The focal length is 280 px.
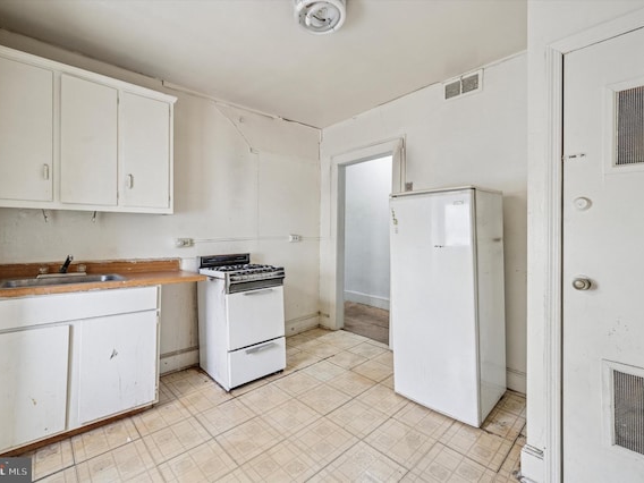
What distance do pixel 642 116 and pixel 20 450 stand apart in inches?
142

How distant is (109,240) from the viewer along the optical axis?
91.1 inches

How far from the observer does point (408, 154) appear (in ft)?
9.78

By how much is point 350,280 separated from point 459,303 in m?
3.55

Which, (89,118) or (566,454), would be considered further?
(89,118)

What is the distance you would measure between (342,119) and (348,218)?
2.12 meters

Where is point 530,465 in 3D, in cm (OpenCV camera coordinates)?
(107, 116, 148)

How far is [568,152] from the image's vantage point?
1.41 meters

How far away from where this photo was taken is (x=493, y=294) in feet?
6.87

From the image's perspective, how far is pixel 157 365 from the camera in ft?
6.69

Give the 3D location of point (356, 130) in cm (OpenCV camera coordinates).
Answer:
(42, -137, 351)

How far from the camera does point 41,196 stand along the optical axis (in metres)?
1.81

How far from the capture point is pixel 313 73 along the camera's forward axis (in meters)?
2.52

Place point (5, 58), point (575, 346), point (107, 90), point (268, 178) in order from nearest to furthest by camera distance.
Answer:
point (575, 346) → point (5, 58) → point (107, 90) → point (268, 178)

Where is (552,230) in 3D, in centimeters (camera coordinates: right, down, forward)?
(116, -5, 145)

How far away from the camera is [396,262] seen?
7.44ft

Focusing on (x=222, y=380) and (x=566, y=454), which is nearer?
(x=566, y=454)

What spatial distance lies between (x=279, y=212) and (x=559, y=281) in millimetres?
2767

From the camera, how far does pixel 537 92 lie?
1.49m

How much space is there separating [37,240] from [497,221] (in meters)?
3.42

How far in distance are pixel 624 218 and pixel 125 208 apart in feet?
9.86

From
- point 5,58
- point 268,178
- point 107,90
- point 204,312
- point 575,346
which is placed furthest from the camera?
point 268,178

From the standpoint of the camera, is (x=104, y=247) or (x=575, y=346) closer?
(x=575, y=346)
